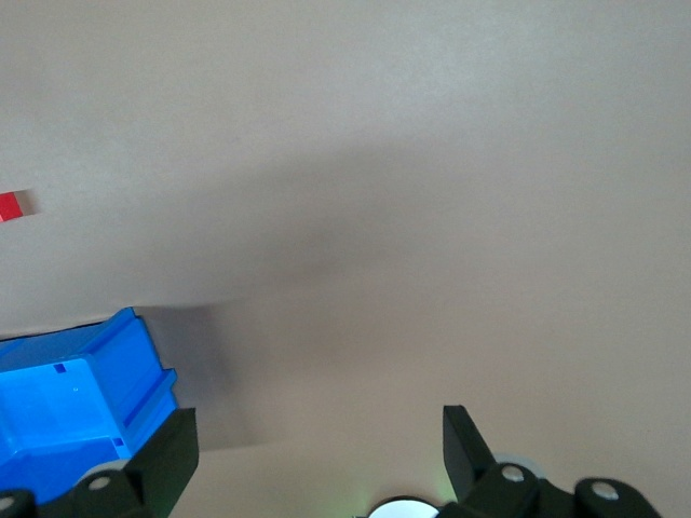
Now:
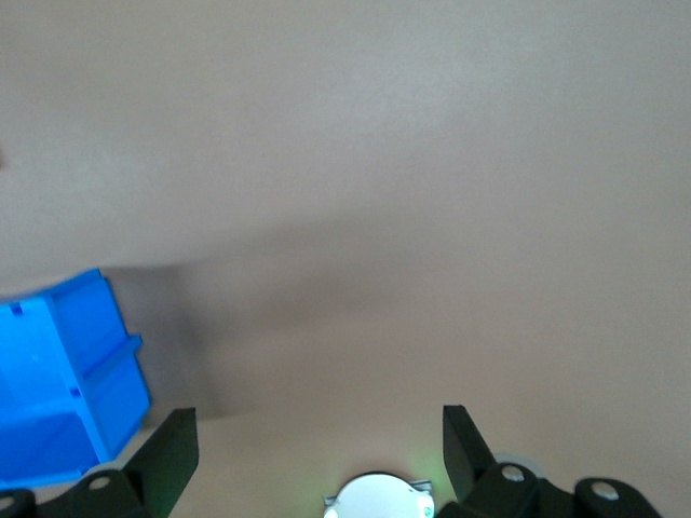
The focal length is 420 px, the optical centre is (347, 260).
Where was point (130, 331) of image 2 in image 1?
[165, 366]
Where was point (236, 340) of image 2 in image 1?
[268, 375]
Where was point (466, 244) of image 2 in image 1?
[501, 287]
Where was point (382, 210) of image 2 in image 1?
[415, 254]
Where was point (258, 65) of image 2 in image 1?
[287, 109]
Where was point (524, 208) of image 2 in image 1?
[562, 252]
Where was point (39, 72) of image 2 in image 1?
[67, 120]
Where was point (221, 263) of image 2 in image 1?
[252, 304]
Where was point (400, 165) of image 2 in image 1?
[433, 209]
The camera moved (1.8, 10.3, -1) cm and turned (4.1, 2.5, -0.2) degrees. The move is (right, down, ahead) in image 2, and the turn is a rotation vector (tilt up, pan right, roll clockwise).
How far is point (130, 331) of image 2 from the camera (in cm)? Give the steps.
Match in image 1: (165, 366)
Lens distortion: small
With the camera's turn undone = (165, 366) rotated by (-4.1, -2.5, 0.2) degrees = (138, 400)
Shift in y = 400 - 331 = 69 px
Pixels from centre = 400 - 260 = 140 px
Depth = (focal length * move down - pixels from centre * move ahead) / shift = (420 * 10.3 - 140 * (-1)) / 69 = (4326 - (-140)) / 69 = 4466 / 69 = 64.7 cm
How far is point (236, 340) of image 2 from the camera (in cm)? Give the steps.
Match in image 1: (268, 375)
Lens distortion: small
With the camera's turn undone = (268, 375) rotated by (-4.1, -2.5, 0.2) degrees = (246, 409)
Shift in y = 409 - 340 = 69 px
Pixels from centre = 409 - 260 = 149 px
Depth = (focal length * move down - pixels from centre * move ahead) / shift = (420 * 10.3 - 149 * (-1)) / 69 = (4326 - (-149)) / 69 = 4475 / 69 = 64.9 cm
